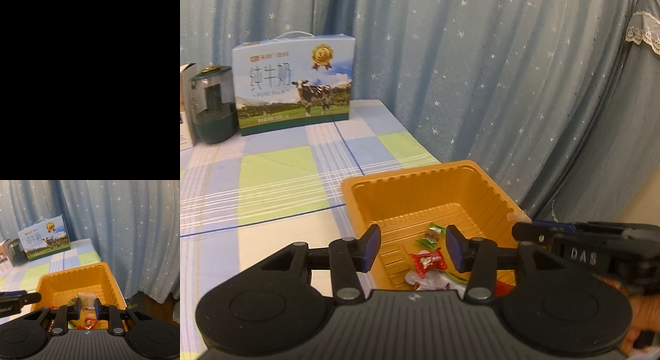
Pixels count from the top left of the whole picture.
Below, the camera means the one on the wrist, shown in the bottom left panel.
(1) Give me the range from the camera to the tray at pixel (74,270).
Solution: 31.3 cm
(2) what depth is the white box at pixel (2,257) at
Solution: 50.1 cm
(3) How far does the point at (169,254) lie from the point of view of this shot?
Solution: 66.9 cm
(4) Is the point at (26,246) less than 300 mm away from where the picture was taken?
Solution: No
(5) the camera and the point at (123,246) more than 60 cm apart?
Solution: Yes
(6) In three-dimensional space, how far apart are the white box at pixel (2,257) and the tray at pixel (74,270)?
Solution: 56.9 cm
